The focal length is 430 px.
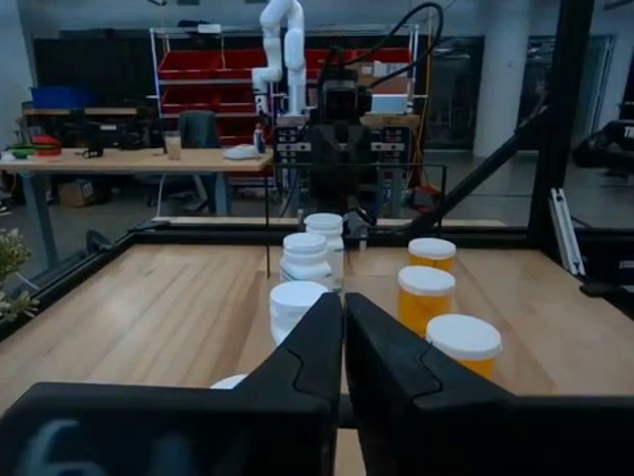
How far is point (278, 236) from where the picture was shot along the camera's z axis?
2.565 ft

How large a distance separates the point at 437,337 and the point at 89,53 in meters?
5.540

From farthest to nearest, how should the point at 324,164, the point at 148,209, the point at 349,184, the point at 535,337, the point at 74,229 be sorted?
1. the point at 148,209
2. the point at 74,229
3. the point at 349,184
4. the point at 324,164
5. the point at 535,337

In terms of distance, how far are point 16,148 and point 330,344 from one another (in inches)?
130.51

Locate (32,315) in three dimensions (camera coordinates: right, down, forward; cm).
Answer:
(-34.1, 9.3, 50.1)

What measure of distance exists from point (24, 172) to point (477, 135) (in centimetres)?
462.9

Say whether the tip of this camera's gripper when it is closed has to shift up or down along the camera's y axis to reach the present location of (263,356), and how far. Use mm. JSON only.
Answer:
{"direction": "down", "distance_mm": 102}

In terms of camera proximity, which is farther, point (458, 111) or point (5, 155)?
point (458, 111)

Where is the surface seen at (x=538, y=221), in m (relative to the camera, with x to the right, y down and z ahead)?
(0.385, -0.029, 0.748)

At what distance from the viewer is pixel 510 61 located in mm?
4919

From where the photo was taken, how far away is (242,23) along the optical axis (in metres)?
4.836

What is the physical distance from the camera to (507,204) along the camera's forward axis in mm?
4322

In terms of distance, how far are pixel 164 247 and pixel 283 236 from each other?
21.6 cm

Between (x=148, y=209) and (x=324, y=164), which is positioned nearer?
(x=324, y=164)

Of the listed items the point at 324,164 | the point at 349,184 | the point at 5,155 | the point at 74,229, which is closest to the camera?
the point at 324,164

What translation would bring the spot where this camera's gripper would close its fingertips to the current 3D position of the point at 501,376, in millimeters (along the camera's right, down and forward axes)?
(171, 114, 307)

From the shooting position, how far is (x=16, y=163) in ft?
7.676

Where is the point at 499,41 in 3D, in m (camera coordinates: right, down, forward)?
(2.085, -2.236, 4.899)

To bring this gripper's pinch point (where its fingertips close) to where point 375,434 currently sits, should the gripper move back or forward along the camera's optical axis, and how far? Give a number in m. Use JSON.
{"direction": "back", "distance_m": 0.031}

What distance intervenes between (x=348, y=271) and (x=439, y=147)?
4.924 m

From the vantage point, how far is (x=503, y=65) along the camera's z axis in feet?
16.214

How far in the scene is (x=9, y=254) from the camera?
342 mm

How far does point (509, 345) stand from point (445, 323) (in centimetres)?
21.6

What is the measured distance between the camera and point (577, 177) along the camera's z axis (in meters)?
5.452

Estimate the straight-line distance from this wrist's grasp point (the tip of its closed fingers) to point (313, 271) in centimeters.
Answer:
25.7

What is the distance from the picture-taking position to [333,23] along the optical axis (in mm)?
4835

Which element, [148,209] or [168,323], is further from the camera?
[148,209]
